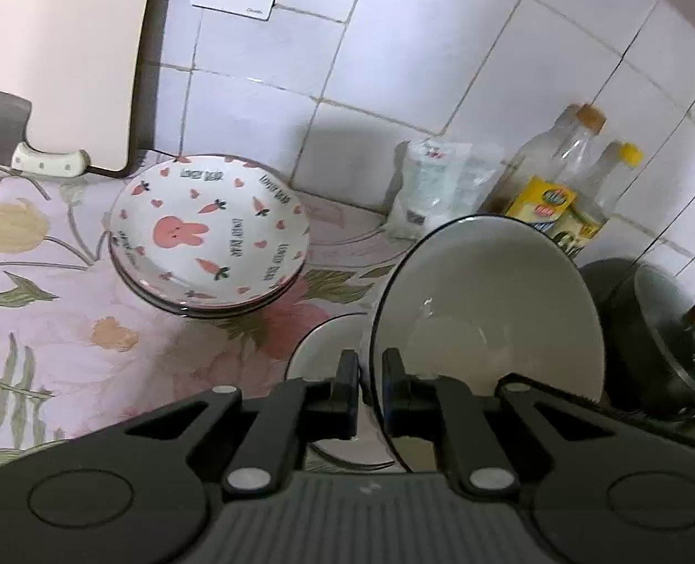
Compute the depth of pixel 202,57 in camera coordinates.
Roughly 38.9 centimeters.
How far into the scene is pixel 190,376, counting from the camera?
Roughly 33.6 centimeters.
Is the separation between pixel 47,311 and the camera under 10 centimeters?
Nope.
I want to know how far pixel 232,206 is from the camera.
Roughly 43.8 centimeters.
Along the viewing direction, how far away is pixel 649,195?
Roughly 51.4 centimeters.
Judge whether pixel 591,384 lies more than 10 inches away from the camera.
Nope.
